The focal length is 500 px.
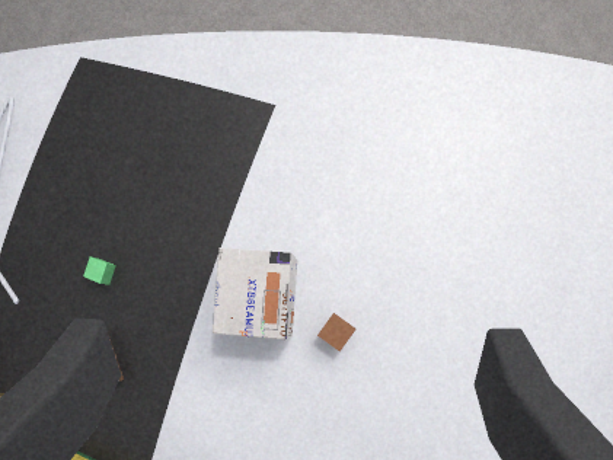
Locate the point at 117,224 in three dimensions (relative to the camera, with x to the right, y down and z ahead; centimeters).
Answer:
(-17.0, -0.6, 42.9)

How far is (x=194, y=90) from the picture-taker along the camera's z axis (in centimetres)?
44.4

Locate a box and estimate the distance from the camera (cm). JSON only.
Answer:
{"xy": [255, 293], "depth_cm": 35.5}

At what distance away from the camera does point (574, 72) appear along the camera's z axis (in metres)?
0.42

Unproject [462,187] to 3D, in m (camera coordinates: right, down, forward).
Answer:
(0.133, -0.038, 0.413)

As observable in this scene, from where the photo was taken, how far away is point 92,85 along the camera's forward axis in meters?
0.46

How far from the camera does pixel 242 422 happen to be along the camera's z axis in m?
0.39

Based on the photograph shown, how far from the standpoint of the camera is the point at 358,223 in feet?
1.36

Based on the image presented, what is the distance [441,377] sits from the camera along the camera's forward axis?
387 mm

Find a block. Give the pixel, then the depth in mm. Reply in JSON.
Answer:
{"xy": [337, 332], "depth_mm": 379}

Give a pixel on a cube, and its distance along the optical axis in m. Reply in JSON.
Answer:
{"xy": [99, 271], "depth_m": 0.404}

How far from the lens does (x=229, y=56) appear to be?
17.70 inches

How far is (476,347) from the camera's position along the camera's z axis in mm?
389
